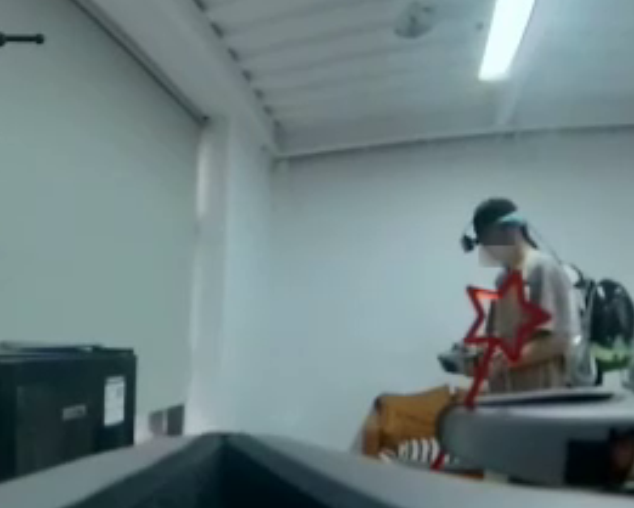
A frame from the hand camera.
What depth would a depth sensor at the camera report for the spot at pixel (47, 74)?

Approximately 105 centimetres

What depth would a depth sensor at the camera report for the spot at pixel (348, 212)?

Approximately 296 centimetres

What depth would a depth sensor at the camera report for the spot at pixel (88, 178)?

Approximately 126 centimetres

What depth would a depth sensor at the camera report for the spot at pixel (261, 98)?

Approximately 260 centimetres

What depth would a depth sensor at the camera report for the spot at pixel (258, 15)?

Approximately 183 centimetres

What depth would a depth sensor at the camera report for the spot at pixel (282, 275)?

Approximately 293 centimetres

Say whether the spot at pixel (229, 414) is located less than 90 centimetres from the camera that shot this. Reply YES or NO.

NO

distance the spot at pixel (258, 15) and the spot at pixel (47, 74)

Approximately 123 centimetres

